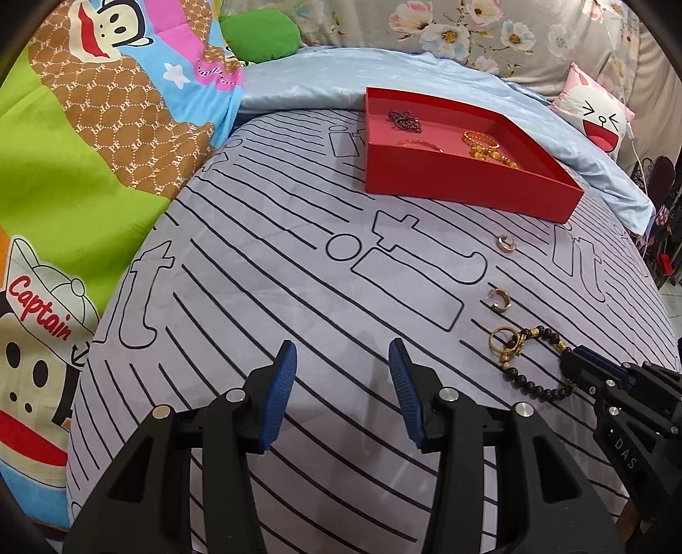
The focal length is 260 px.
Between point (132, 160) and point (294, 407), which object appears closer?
point (294, 407)

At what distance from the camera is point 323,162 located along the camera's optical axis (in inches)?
10.21

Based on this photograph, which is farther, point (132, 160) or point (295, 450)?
point (132, 160)

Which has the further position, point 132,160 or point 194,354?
point 132,160

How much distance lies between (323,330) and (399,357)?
0.181 ft

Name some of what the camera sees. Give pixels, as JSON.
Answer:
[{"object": "cartoon monkey blanket", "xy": [85, 148]}, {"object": "gold bangle", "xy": [419, 144]}, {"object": "gold ring", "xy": [501, 338]}]

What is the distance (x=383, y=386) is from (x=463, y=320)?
67 mm

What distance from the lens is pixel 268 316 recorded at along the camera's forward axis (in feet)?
0.494

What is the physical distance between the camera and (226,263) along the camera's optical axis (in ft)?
0.568

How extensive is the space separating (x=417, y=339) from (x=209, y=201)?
0.691 feet

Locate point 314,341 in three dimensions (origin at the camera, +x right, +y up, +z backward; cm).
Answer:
(-1.5, -3.6, -14.3)

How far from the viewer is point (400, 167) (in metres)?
0.198

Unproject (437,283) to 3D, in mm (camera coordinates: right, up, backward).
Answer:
(65, -4, -168)

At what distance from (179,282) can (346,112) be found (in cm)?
35.8

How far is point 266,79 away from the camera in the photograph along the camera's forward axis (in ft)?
1.326

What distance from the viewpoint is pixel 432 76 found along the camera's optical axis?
539 millimetres

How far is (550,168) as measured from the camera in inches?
9.02

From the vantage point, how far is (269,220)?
20.0 cm
